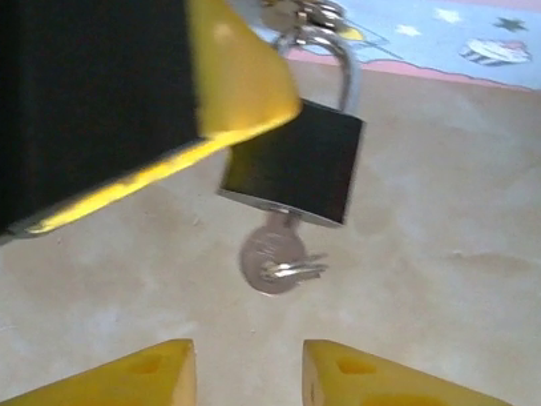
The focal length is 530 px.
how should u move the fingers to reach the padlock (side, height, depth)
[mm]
Right by 11 millimeters; up by 18 millimeters; forward by 43 millimeters.
